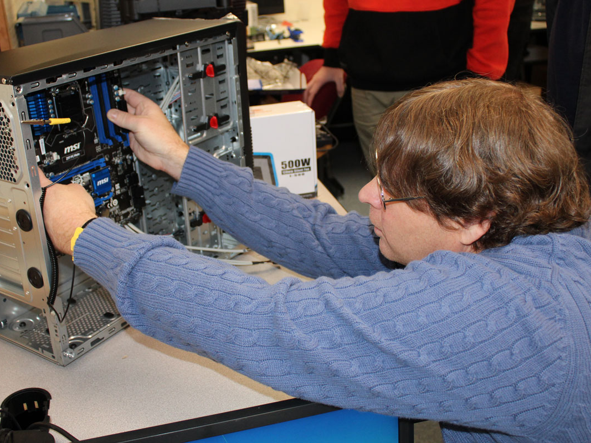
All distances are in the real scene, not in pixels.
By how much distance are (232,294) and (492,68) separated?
1.56 m

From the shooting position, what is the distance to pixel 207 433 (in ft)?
2.25

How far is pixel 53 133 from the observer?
3.34 ft

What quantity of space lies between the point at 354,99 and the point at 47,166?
1.47 metres

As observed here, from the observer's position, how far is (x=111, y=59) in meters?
1.00

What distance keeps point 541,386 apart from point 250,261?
862 millimetres

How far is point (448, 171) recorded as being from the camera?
30.1 inches

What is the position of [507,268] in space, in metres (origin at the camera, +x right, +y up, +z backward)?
(0.27, -0.06, -0.72)

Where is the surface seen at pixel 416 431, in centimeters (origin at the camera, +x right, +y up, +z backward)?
(38, -65, -177)

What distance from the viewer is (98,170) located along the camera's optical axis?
3.70 ft

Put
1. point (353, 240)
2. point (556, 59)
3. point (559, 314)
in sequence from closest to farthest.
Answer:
point (559, 314)
point (353, 240)
point (556, 59)

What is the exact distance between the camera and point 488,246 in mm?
854

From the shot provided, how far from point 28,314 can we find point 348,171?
2.85m

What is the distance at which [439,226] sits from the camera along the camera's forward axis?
840mm

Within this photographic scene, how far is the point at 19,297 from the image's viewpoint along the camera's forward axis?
1063mm

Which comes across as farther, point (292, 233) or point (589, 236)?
point (292, 233)

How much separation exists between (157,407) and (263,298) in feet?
1.21

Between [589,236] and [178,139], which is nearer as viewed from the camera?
[589,236]

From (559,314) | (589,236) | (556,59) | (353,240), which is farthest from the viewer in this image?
(556,59)

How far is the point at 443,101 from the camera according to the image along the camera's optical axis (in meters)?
0.80

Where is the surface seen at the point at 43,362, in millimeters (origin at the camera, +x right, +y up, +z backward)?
(-486, -273, -1089)

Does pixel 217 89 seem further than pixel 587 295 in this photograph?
Yes

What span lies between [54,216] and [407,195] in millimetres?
587
